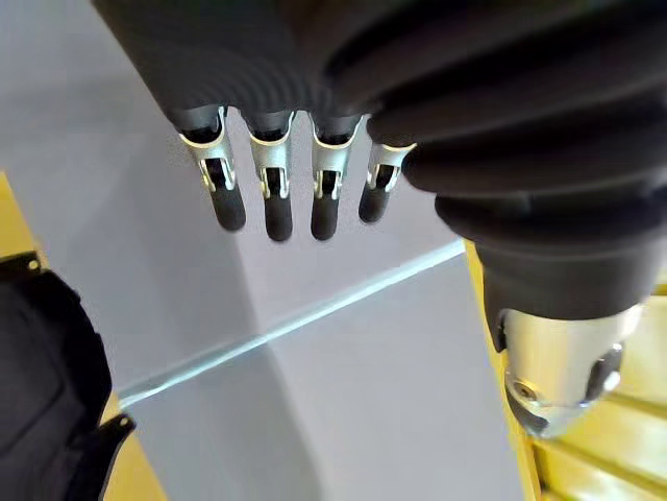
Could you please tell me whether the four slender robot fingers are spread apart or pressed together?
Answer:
The four fingers are spread apart, with gaps between them.
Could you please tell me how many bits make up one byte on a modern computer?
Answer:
Eight bits
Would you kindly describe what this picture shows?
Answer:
A black robotic hand with silvery joints is held above a smooth grey surface crossed by a pale strip, with yellow areas at the sides and a black object at the left edge.
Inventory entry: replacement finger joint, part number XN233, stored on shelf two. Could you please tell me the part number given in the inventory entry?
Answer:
The part number given is XN233.
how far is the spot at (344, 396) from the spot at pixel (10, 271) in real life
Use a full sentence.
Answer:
The estimated distance from the spot at (344, 396) to the spot at pixel (10, 271) is 72.7 centimetres.
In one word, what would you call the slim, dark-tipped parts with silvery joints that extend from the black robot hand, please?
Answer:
Fingers
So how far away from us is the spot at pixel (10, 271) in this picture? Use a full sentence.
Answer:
The distance between the lens and the spot at pixel (10, 271) is 24.2 centimetres.
